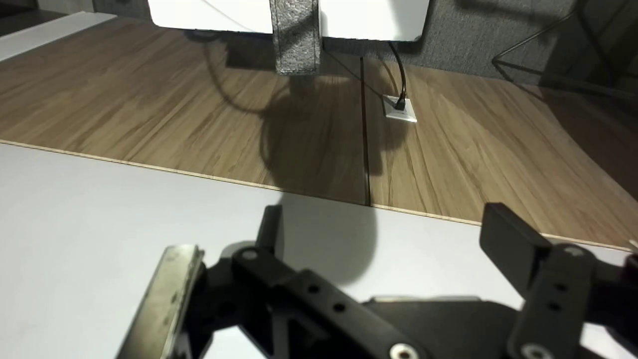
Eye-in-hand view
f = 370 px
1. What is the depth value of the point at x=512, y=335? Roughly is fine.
Seen from the camera, the point at x=512, y=335 lies at a depth of 0.08 m.
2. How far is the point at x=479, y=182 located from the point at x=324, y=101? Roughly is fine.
The distance of the point at x=479, y=182 from the point at x=324, y=101 is about 0.43 m.
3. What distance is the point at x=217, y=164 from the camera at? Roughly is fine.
In this image, the depth of the point at x=217, y=164 is roughly 0.67 m.
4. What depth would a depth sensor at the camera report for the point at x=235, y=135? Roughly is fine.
By my estimate, the point at x=235, y=135 is 0.76 m from the camera.
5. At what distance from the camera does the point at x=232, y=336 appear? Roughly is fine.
From the lens, the point at x=232, y=336 is about 0.43 m away.
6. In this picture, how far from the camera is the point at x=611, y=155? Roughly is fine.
By my estimate, the point at x=611, y=155 is 0.88 m from the camera.
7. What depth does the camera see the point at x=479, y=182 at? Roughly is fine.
The distance between the lens and the point at x=479, y=182 is 0.72 m.
